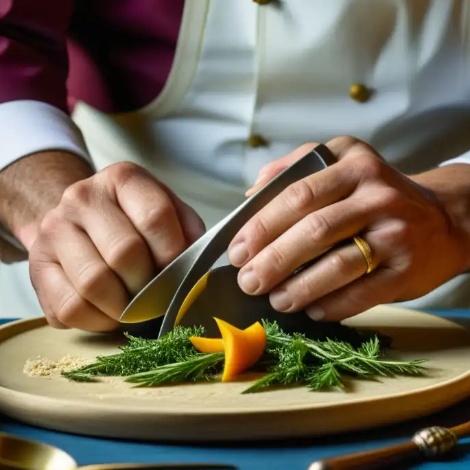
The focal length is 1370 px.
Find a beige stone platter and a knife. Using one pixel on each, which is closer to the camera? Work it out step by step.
Beige stone platter: pixel (221, 399), depth ≈ 82.6 cm
Knife: pixel (213, 248), depth ≈ 93.7 cm
Compare the depths: 82.6 < 93.7
Closer: beige stone platter
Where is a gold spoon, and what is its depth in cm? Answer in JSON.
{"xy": [23, 462], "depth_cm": 72.5}
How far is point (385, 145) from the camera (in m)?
1.25
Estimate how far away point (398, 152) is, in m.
1.26
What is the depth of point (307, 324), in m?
0.95
